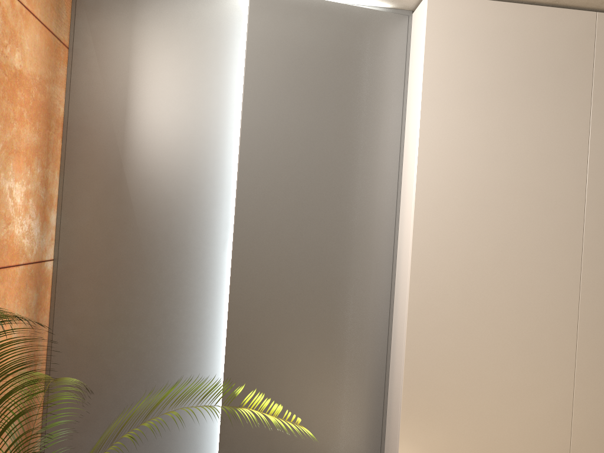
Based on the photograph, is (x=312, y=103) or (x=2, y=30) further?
(x=312, y=103)

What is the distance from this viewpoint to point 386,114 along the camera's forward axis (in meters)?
2.52

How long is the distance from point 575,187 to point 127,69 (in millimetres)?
2129

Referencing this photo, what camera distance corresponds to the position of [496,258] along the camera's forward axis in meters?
2.35

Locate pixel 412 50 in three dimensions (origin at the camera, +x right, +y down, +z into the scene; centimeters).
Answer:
(53, -84, 251)

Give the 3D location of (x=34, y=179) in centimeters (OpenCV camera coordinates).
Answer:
(-109, -19, 213)

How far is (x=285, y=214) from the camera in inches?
94.1

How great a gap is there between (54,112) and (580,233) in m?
2.42

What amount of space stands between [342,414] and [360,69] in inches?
64.5

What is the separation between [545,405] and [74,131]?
8.15 feet

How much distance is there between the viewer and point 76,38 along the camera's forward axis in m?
2.40

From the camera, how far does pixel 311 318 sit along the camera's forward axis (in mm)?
2427

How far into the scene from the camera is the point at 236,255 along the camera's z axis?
2333 mm

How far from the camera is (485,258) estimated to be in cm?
235

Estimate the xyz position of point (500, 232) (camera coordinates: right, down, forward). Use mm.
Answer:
(893, 25, 2354)

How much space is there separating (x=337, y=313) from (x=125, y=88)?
4.72 feet

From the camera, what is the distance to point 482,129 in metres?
2.35

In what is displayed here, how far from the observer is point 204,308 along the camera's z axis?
96.4 inches

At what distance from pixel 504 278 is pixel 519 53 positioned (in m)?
1.02

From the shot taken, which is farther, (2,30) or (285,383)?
(285,383)

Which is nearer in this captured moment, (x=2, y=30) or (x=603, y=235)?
(x=2, y=30)
